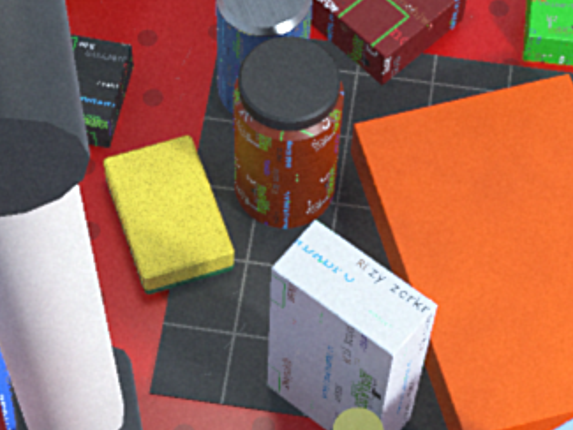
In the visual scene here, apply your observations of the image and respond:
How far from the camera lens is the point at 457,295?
114.4 cm

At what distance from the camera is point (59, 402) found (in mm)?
868

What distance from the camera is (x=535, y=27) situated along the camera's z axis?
1.263 metres

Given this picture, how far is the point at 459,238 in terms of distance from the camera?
1165 mm

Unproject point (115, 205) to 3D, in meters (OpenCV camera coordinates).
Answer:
(-0.123, -0.007, 1.211)

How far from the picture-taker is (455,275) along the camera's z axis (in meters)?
1.151

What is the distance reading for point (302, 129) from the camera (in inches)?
43.10

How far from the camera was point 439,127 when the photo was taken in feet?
3.961

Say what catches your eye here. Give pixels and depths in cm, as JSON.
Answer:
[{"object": "box", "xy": [570, 22], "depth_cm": 126.6}, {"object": "sponge", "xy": [168, 214], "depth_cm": 118.2}]

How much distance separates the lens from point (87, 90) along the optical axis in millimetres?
1231
